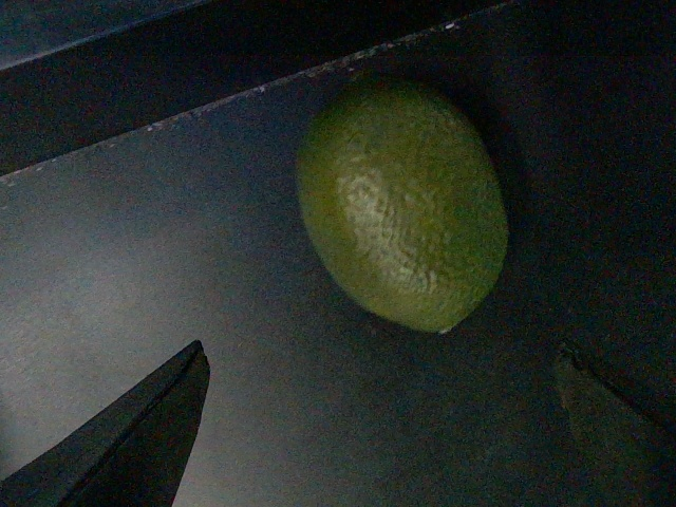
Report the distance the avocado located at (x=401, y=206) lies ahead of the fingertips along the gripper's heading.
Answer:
3.0 cm
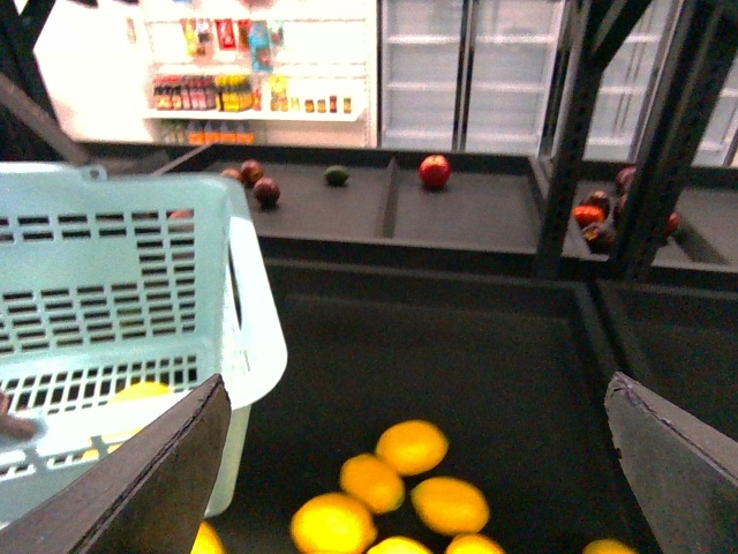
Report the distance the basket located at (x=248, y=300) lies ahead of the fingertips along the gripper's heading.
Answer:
18.2 cm
